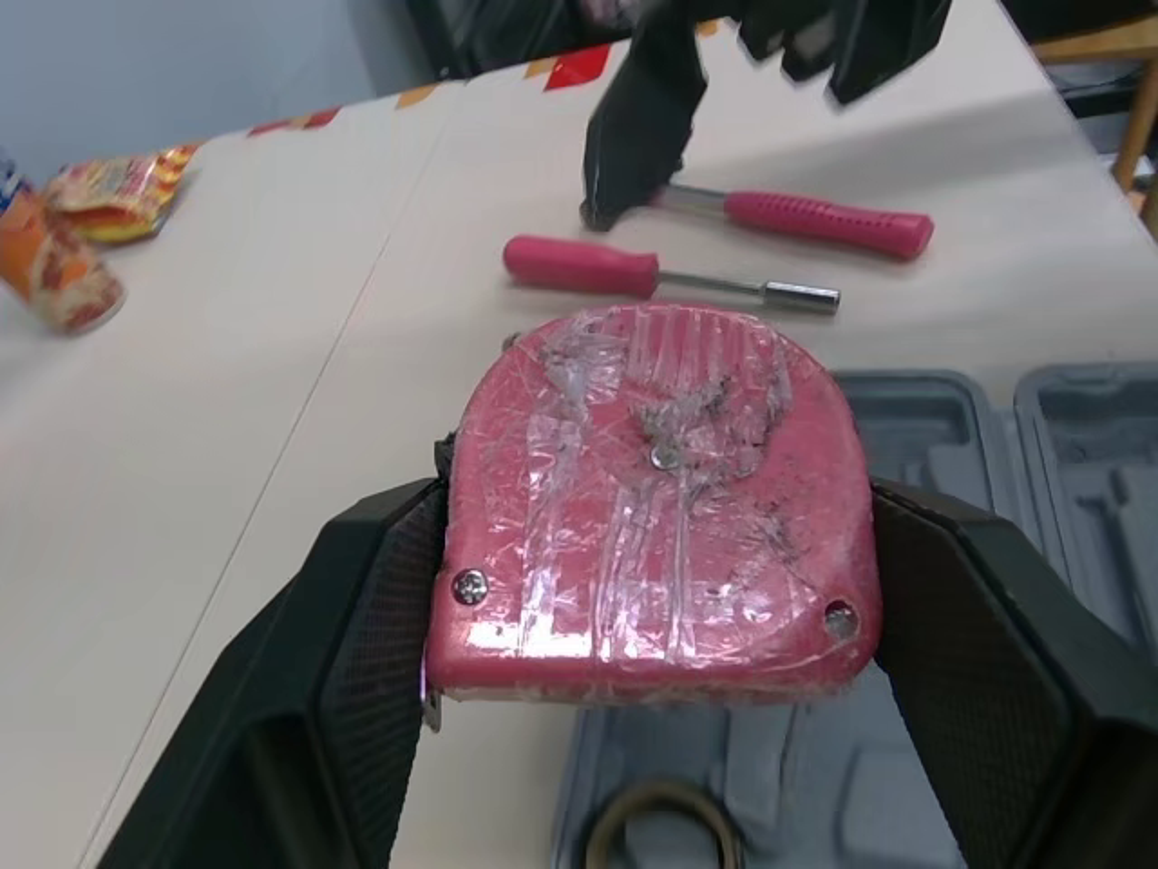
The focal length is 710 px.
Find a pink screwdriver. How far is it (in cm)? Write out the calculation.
Location: (581, 267)
Endpoints: (503, 256), (838, 302)
Apparent span = sqrt((838 - 503)**2 + (302 - 256)**2) = 338 px
Physical span ~ 16.3 cm
Distance from the camera = focal length * physical span / apparent span = 710 * 16.3 / 338 = 34.2 cm
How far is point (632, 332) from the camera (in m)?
0.10
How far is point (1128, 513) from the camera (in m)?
0.20
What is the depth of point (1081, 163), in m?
0.33
